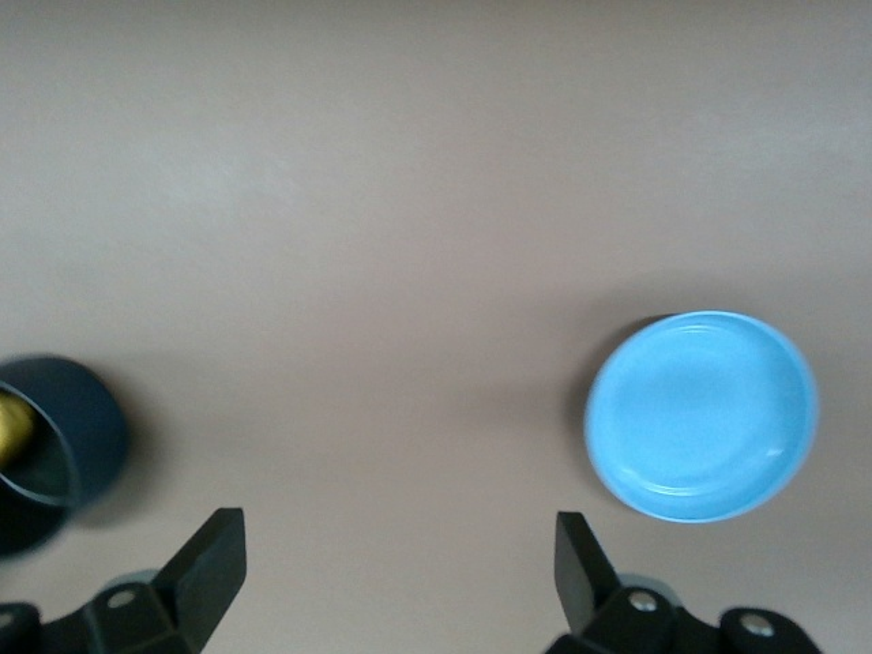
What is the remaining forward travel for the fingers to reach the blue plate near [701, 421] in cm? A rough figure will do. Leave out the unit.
32
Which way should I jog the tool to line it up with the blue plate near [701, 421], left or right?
right
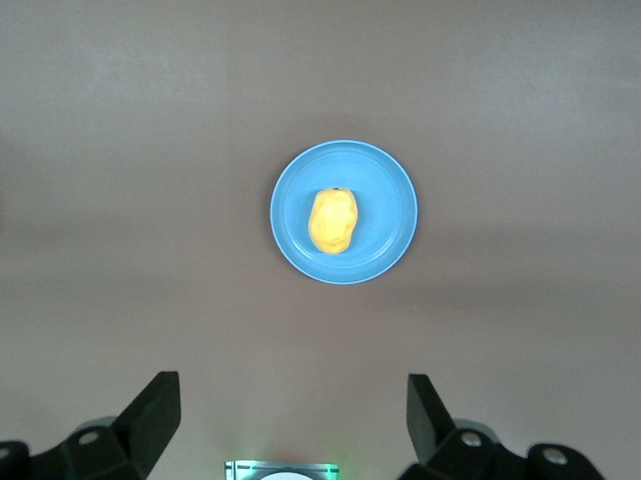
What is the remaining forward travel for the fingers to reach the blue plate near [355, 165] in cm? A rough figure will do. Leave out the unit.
38
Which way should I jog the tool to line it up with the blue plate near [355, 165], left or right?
right
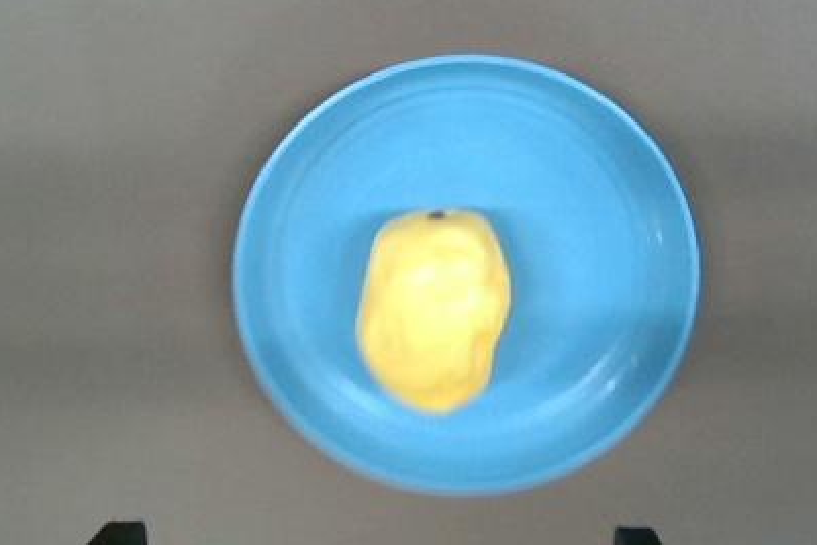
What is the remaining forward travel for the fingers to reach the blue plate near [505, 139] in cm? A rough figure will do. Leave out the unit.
18
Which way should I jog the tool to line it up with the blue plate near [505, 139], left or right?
right
